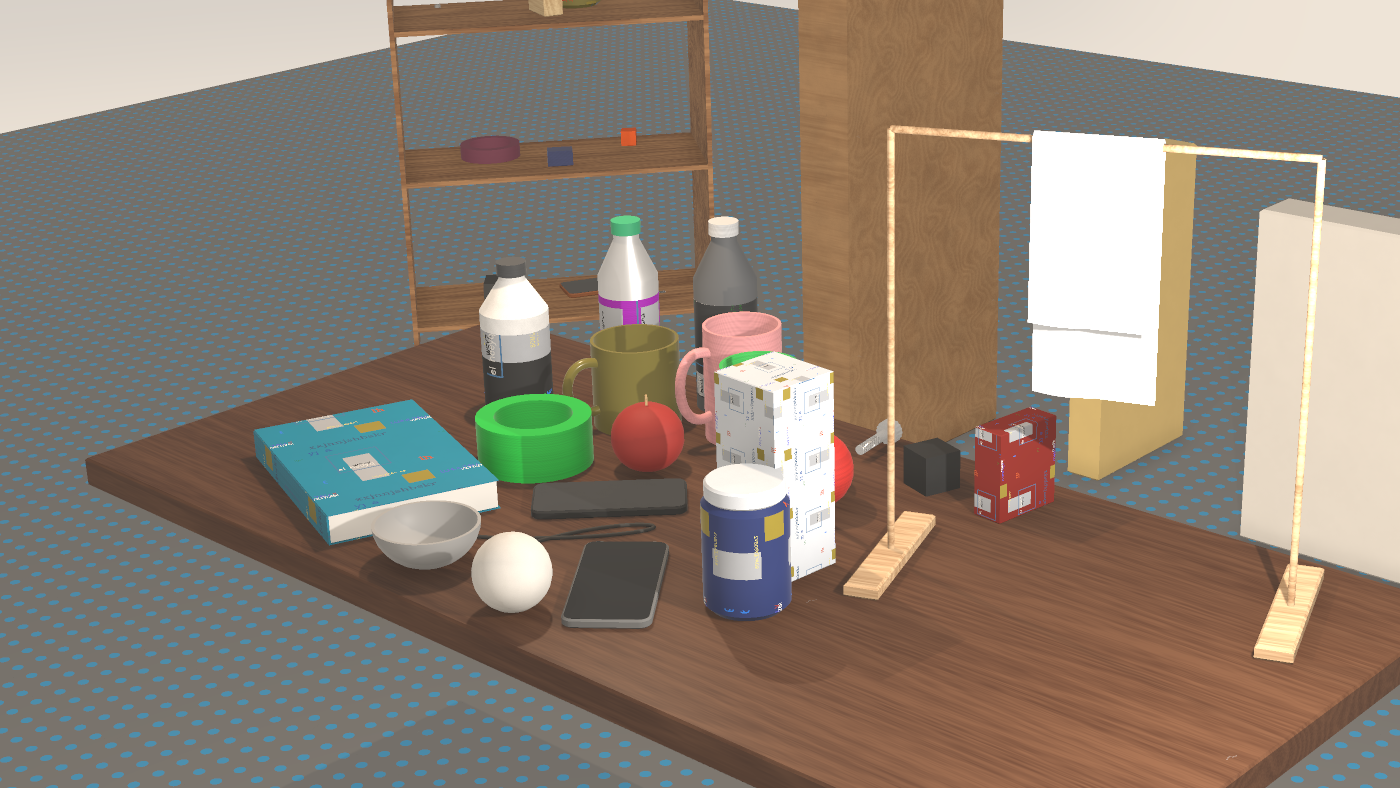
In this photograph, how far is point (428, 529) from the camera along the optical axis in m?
1.970

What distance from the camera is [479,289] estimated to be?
13.305 ft

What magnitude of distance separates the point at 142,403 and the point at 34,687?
3.826 ft

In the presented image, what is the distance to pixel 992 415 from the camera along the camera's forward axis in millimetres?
4086

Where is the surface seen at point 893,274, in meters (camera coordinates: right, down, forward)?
(0.158, -0.098, 1.817)

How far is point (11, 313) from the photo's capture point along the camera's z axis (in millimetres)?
4868

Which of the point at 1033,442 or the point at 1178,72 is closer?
the point at 1033,442

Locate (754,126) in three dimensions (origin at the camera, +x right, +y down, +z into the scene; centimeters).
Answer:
(15.3, -75.0, 623.7)

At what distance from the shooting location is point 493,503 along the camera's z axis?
203.9 cm

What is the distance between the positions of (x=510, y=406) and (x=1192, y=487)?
75.65 inches

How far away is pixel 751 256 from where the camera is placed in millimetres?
5091

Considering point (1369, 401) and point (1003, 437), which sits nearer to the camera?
point (1003, 437)

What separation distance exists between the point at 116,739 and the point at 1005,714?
5.835ft

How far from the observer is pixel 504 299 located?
2195 mm

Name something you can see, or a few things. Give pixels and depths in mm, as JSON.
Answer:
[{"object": "mug", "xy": [629, 370], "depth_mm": 2169}, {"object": "ball", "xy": [511, 572], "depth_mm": 1801}]

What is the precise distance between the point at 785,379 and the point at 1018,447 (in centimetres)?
25.6

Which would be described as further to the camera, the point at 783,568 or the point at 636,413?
the point at 636,413

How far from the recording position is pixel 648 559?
6.261 ft
